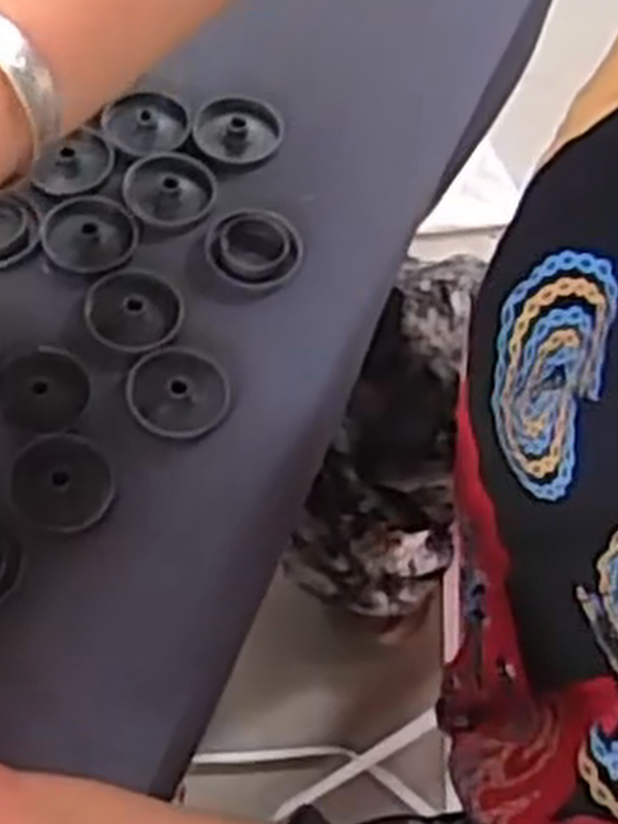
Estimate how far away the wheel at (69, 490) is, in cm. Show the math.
Edges: (10, 485), (115, 485)
Real size ~ 3.3 cm
Size in pixels = 115 - 10 = 105 px
Focal length ~ 1200 px
Distance from the camera = focal length * real size / size in pixels = 1200 * 3.3 / 105 = 37.7 cm
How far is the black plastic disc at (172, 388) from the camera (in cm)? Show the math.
Edges: (124, 394), (233, 394)
Real size ~ 3.6 cm
Size in pixels = 233 - 124 = 109 px
Distance from the camera = focal length * real size / size in pixels = 1200 * 3.6 / 109 = 39.6 cm
